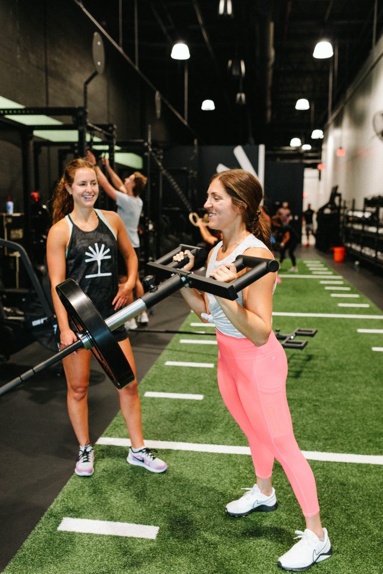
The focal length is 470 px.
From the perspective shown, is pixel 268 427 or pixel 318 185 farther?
pixel 318 185

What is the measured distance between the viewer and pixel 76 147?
19.1ft

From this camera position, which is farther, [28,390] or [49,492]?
[28,390]

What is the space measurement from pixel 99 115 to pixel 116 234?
753cm

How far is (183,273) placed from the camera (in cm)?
120

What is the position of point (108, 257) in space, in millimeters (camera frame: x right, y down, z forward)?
(-388, -140, 2217)

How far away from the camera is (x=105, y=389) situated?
3.50 m

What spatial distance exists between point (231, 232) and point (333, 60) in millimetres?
13753

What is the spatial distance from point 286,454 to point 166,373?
229 cm

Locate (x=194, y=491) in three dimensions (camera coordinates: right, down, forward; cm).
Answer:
(2, 96, 221)

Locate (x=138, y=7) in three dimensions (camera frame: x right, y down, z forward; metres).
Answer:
(-1.05, -5.50, 9.31)

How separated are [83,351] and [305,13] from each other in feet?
34.9

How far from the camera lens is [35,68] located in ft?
20.6

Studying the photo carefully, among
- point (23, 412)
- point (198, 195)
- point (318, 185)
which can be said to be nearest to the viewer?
point (23, 412)

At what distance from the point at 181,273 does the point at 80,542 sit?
131cm

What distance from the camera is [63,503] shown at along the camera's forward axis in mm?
2135

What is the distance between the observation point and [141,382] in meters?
3.64

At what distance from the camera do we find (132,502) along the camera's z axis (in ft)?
7.00

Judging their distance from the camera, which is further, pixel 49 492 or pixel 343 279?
pixel 343 279

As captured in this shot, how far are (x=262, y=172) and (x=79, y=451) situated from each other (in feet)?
38.7

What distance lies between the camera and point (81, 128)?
14.8 ft

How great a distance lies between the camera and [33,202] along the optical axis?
620 centimetres

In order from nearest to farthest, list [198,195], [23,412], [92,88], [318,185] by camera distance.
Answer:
[23,412] → [92,88] → [198,195] → [318,185]
